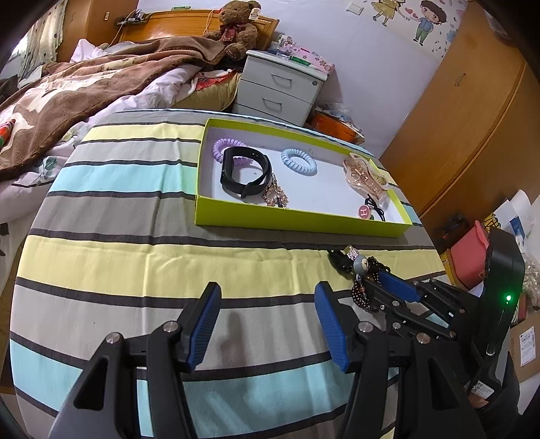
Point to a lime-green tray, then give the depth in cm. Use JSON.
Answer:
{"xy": [297, 221], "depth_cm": 19.0}

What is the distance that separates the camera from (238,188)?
0.645 feet

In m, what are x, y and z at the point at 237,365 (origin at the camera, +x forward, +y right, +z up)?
(0.120, -0.020, -0.091)

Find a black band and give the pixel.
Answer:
(244, 170)

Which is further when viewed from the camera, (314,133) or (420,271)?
(314,133)

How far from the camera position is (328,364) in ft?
0.447

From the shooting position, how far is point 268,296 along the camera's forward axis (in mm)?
159

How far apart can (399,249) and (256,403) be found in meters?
0.262

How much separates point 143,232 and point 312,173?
22.5cm

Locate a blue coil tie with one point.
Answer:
(298, 161)

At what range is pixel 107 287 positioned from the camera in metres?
0.117

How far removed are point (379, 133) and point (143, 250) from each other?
5.220 ft

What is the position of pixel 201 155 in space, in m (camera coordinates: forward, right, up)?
(0.203, -0.070, 0.081)

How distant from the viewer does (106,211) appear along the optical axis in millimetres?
149

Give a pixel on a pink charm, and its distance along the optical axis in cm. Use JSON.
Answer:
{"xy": [365, 212], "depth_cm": 24.6}

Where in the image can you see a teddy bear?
(235,27)

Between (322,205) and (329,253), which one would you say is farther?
(322,205)

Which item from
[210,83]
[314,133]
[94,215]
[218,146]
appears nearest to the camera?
[94,215]

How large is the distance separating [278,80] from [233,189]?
91.3 centimetres

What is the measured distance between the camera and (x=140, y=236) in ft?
0.491

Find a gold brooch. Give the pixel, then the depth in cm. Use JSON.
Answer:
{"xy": [275, 196], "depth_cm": 22.2}

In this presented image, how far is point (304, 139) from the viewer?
28.3 centimetres

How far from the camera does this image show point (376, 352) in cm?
6.0
